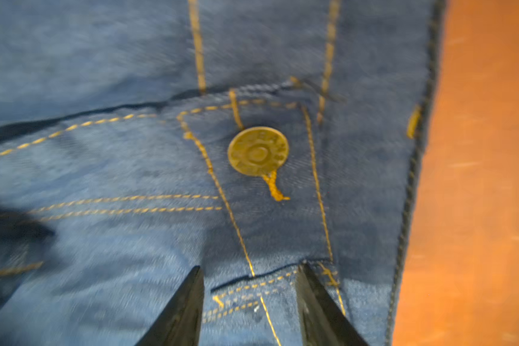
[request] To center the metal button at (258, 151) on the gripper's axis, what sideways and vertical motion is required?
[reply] 0.1in to the right and 2.2in up
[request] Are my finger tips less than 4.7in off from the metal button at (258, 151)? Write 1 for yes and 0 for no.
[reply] 1
